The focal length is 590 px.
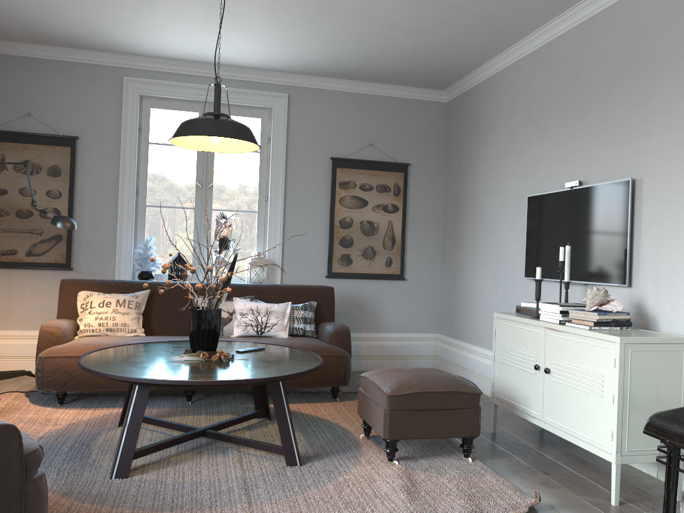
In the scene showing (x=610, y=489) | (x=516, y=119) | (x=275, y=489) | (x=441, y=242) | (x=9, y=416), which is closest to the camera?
(x=275, y=489)

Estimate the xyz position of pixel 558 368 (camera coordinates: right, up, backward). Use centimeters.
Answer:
(113, -60, -309)

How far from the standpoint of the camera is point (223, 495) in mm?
2574

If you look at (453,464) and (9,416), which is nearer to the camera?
(453,464)

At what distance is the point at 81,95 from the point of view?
5069 millimetres

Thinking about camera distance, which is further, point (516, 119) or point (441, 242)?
point (441, 242)

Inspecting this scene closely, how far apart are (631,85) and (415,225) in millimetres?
2687

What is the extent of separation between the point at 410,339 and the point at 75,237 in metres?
3.18

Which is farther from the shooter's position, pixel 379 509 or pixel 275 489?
pixel 275 489

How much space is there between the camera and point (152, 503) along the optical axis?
2.47m

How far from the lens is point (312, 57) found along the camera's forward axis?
4.98m

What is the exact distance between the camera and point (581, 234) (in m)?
3.71

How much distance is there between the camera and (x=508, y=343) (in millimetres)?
3577

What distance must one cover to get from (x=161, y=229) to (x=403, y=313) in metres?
2.40

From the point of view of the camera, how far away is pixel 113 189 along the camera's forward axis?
513cm

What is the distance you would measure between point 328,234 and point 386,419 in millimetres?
2810

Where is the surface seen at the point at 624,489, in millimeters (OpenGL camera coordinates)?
(1366, -1142, -2860)

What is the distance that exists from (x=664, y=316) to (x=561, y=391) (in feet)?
2.19

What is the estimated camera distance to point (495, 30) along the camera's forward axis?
425 centimetres

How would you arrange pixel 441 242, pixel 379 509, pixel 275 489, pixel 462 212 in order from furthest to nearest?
pixel 441 242 > pixel 462 212 > pixel 275 489 > pixel 379 509

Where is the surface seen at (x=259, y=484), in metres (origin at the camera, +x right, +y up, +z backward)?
(-0.38, -1.06, -2.70)

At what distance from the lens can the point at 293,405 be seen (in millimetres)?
4173

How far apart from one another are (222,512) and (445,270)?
3.78 meters
